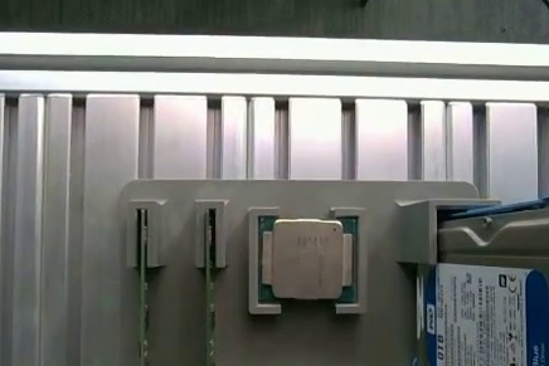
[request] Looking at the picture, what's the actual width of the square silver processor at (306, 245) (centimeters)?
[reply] 3.8 centimeters
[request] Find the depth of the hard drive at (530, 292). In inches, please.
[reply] 7.0 inches
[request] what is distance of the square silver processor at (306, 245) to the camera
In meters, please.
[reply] 0.269 meters
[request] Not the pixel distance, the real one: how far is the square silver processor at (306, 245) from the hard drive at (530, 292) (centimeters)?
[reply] 11.5 centimeters
